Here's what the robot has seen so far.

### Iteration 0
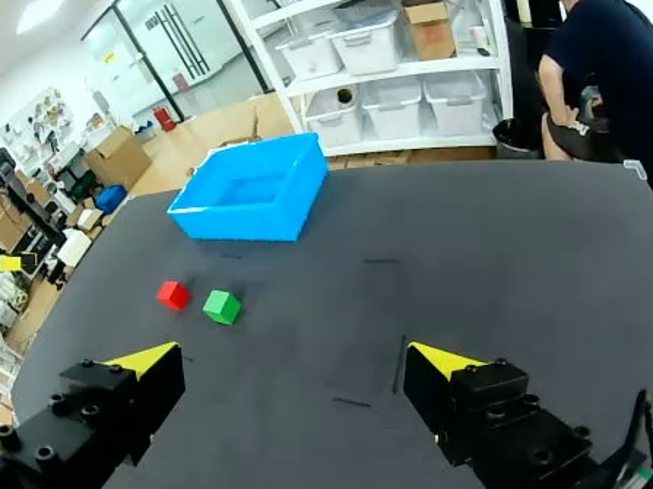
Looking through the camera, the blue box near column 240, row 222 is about 41.8 cm away.
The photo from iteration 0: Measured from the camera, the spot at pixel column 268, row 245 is 42.8 cm away.

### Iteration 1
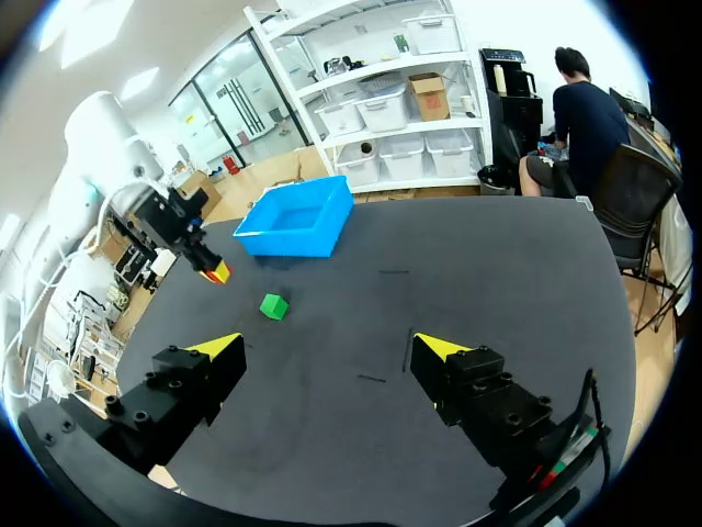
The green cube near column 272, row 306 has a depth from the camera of 35.0 cm.

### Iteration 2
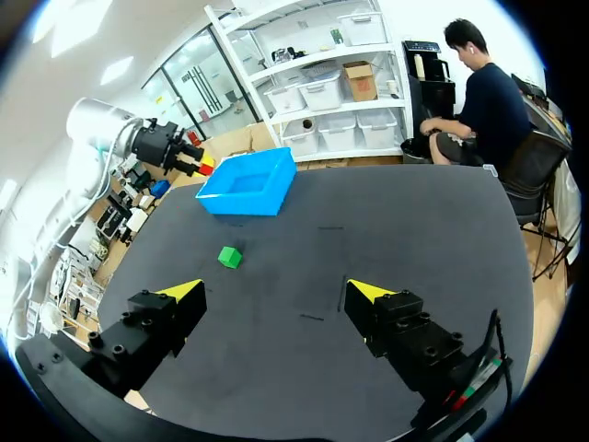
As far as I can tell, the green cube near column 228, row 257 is 35.0 cm from the camera.
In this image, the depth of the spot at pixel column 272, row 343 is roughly 23.9 cm.
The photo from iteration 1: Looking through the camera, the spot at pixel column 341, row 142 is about 137.8 cm away.

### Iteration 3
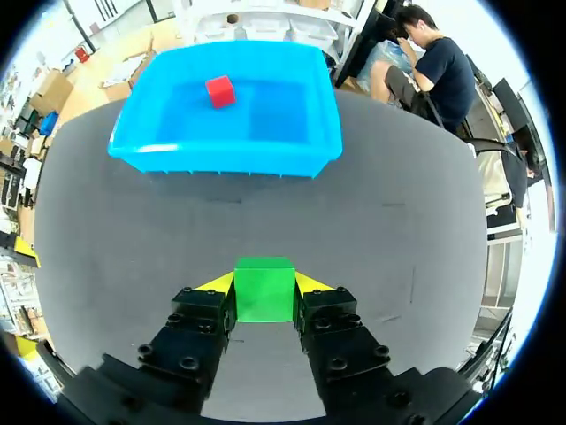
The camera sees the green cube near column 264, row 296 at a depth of 9.6 cm.
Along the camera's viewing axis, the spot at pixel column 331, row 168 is 21.1 cm out.
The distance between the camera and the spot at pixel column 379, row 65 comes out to 67.1 cm.
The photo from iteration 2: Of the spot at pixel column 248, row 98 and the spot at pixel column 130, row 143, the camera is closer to the spot at pixel column 130, row 143.
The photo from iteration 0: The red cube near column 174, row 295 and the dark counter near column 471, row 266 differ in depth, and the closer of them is the dark counter.

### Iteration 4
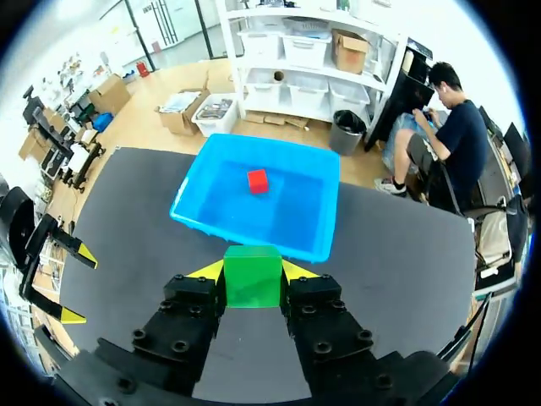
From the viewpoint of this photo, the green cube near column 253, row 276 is 9.6 cm away.
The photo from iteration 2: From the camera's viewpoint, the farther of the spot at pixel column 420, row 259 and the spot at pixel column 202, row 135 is the spot at pixel column 202, row 135.
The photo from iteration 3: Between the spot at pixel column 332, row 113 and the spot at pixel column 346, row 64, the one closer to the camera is the spot at pixel column 332, row 113.
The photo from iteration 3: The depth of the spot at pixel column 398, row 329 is 17.6 cm.
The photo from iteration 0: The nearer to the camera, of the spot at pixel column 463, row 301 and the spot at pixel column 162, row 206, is the spot at pixel column 463, row 301.
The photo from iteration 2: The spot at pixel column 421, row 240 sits 25.1 cm from the camera.
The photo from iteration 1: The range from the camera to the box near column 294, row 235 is 39.7 cm.
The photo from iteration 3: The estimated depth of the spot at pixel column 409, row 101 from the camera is 61.8 cm.
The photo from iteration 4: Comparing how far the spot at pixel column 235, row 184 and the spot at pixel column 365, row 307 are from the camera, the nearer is the spot at pixel column 365, row 307.
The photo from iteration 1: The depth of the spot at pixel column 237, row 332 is 37.9 cm.
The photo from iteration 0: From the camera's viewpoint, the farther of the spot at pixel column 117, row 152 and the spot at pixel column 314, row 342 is the spot at pixel column 117, row 152.
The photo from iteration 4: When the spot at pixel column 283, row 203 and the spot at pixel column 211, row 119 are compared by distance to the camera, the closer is the spot at pixel column 283, row 203.
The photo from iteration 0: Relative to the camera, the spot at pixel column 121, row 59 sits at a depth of 301.1 cm.
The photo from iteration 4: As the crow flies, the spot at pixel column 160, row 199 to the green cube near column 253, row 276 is 31.4 cm.
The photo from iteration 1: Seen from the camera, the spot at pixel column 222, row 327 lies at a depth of 40.1 cm.
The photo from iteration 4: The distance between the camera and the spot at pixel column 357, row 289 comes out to 22.4 cm.
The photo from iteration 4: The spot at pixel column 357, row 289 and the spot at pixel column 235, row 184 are 27.9 cm apart.
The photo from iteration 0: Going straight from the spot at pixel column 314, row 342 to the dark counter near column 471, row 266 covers 18.1 cm.
